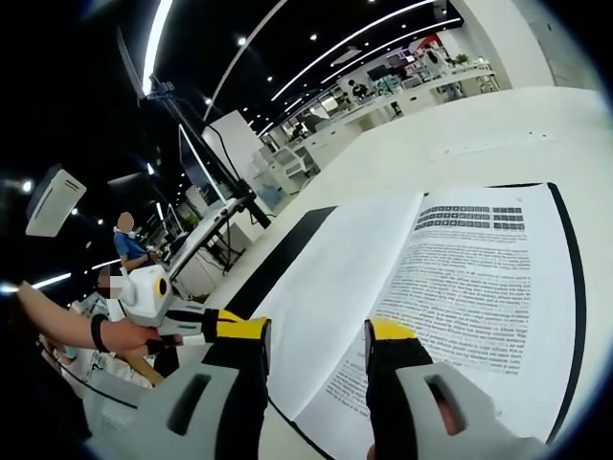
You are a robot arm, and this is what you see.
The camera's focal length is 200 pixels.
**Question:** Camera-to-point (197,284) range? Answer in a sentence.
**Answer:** I'd estimate 156.5 centimetres.

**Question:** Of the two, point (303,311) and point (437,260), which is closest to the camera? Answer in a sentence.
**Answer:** That would be point (437,260).

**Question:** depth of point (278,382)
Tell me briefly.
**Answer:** 15.5 centimetres, roughly.

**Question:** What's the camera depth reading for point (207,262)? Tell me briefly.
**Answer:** Roughly 157.7 centimetres from the viewpoint.

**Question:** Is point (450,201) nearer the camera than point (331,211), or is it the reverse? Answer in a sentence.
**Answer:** That would be point (450,201).

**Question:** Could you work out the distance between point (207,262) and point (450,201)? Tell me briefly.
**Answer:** Straight line: 177.8 centimetres.

